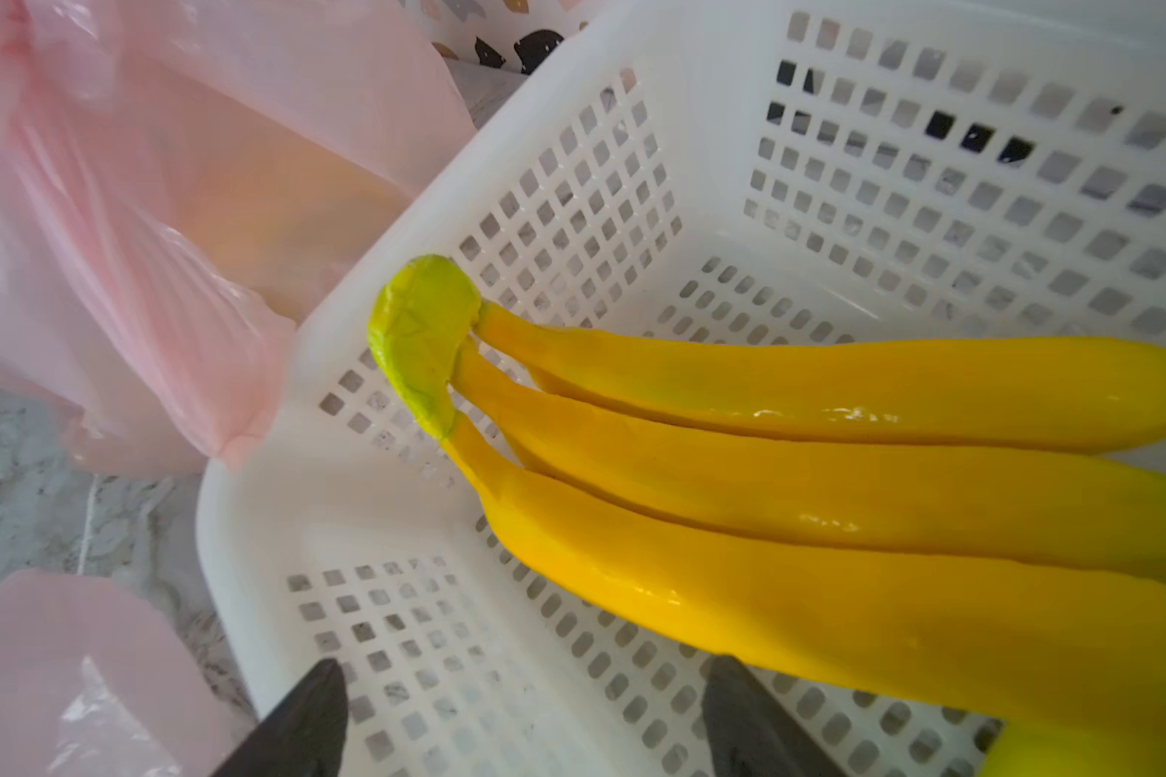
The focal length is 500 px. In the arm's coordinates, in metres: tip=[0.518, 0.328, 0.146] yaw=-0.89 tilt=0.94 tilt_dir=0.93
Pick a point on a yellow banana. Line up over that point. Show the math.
Yellow banana: pixel (1062, 509)
Going straight down, the gripper lands at: (625, 668)
Error right in the picture ≈ 0.119 m
Error up in the picture ≈ 0.035 m
Picture right, in the arm's axes = (cos(yaw), sin(yaw)) = (cos(-0.89), sin(-0.89)) = (0.629, -0.777)
Picture up, in the arm's axes = (-sin(yaw), cos(yaw)) = (0.777, 0.629)
Move = error right × picture right + error up × picture up = 0.119 × (0.629, -0.777) + 0.035 × (0.777, 0.629) = (0.102, -0.070) m
New position = tip + move = (0.518, 0.328) + (0.102, -0.070) = (0.620, 0.258) m
Length of the move = √(0.102² + (-0.070)²) = 0.124 m
Lined up to begin with (within 0.02 m)? 0.124 ≥ 0.02, so no
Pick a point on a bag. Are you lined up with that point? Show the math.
Bag: pixel (131, 147)
Going straight down, the gripper lands at: (625, 668)
Error right in the picture ≈ -0.126 m
Error up in the picture ≈ 0.143 m
Picture right, in the arm's axes = (cos(yaw), sin(yaw)) = (cos(-0.89), sin(-0.89)) = (0.629, -0.777)
Picture up, in the arm's axes = (-sin(yaw), cos(yaw)) = (0.777, 0.629)
Move = error right × picture right + error up × picture up = -0.126 × (0.629, -0.777) + 0.143 × (0.777, 0.629) = (0.032, 0.188) m
New position = tip + move = (0.518, 0.328) + (0.032, 0.188) = (0.550, 0.516) m
Length of the move = √(0.032² + 0.188²) = 0.191 m
Lined up (within 0.02 m)? 0.191 ≥ 0.02, so no
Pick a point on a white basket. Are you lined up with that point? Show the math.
White basket: pixel (757, 171)
Going straight down, the gripper lands at: (625, 668)
Error right in the picture ≈ 0.078 m
Error up in the picture ≈ 0.185 m
Picture right, in the arm's axes = (cos(yaw), sin(yaw)) = (cos(-0.89), sin(-0.89)) = (0.629, -0.777)
Picture up, in the arm's axes = (-sin(yaw), cos(yaw)) = (0.777, 0.629)
Move = error right × picture right + error up × picture up = 0.078 × (0.629, -0.777) + 0.185 × (0.777, 0.629) = (0.193, 0.056) m
New position = tip + move = (0.518, 0.328) + (0.193, 0.056) = (0.711, 0.384) m
Length of the move = √(0.193² + 0.056²) = 0.201 m
Lined up (within 0.02 m)? 0.201 ≥ 0.02, so no
